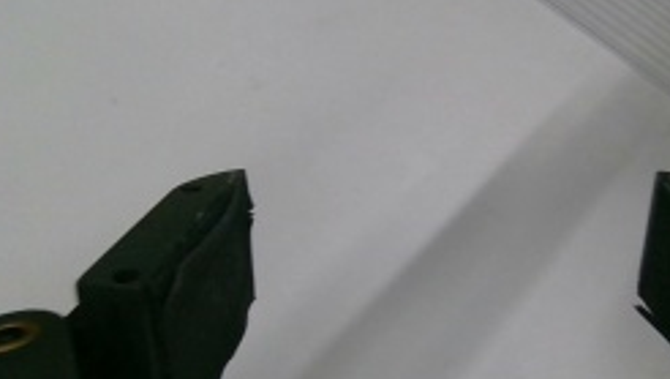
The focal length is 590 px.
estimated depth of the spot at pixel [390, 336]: 24 cm
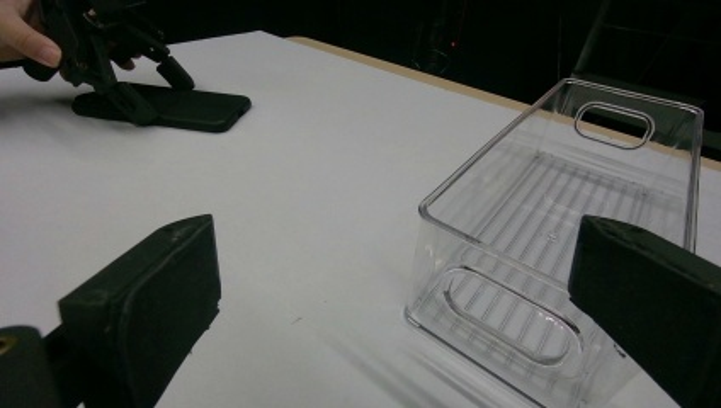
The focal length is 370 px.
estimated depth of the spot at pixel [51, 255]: 22 cm
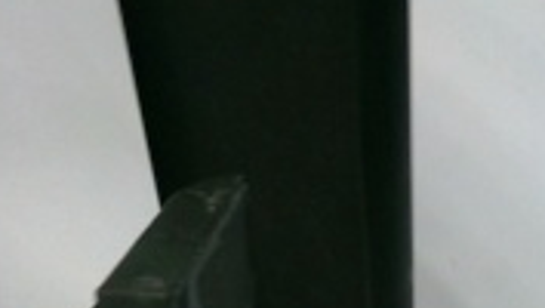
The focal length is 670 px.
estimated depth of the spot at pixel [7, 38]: 33 cm
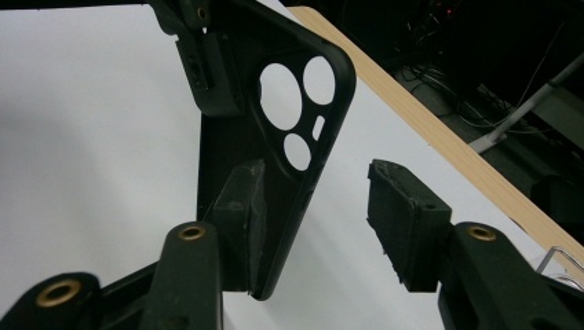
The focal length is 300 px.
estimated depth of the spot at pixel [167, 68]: 37 cm
